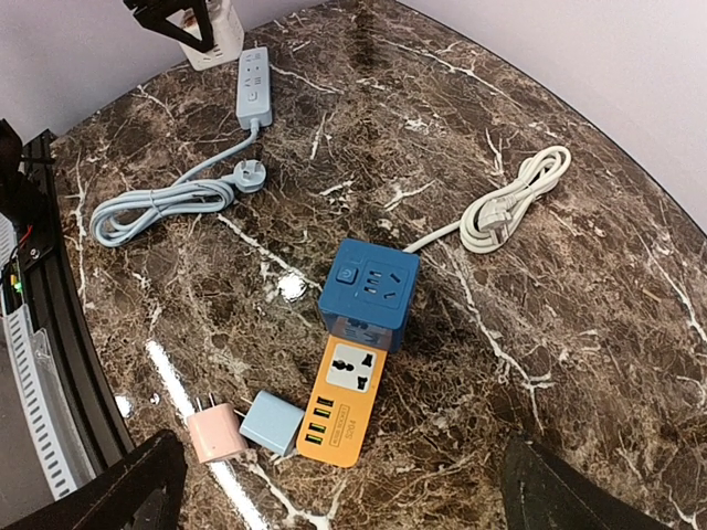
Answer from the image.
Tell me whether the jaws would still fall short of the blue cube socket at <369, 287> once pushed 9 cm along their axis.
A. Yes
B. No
A. Yes
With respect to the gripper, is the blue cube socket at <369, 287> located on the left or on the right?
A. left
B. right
B. right
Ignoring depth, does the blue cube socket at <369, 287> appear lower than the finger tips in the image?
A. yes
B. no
B. no
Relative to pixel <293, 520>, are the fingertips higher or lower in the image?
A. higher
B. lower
A. higher
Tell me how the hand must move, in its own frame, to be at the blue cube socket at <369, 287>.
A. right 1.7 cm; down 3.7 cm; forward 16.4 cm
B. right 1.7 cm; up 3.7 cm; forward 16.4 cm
A. right 1.7 cm; down 3.7 cm; forward 16.4 cm
